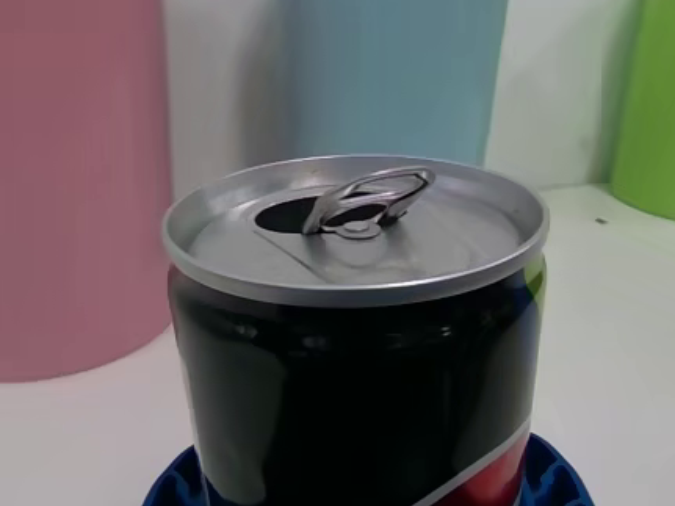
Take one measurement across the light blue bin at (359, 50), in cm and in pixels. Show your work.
Real size: about 13.9 cm
Edges: (283, 51), (497, 62)
Size in pixels = sqrt((497 - 283)^2 + (62 - 51)^2) = 214 px
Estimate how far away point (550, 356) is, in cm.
38.1
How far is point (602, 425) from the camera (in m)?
0.321
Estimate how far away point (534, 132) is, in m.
0.642
